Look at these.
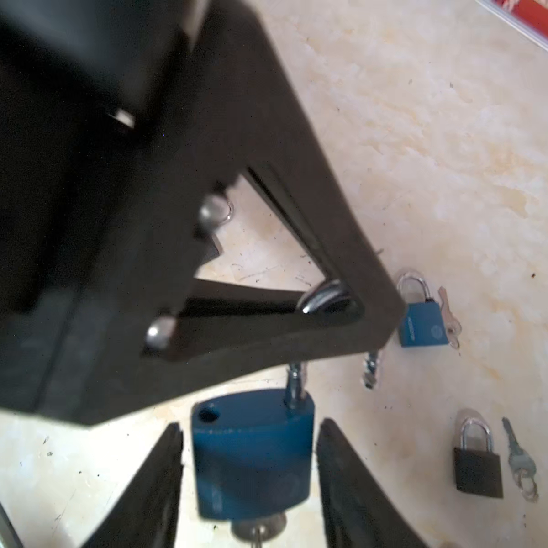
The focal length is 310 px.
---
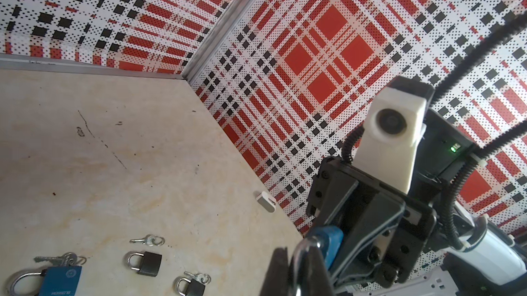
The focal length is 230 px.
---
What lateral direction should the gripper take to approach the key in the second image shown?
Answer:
left
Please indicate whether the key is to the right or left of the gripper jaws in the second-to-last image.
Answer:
right
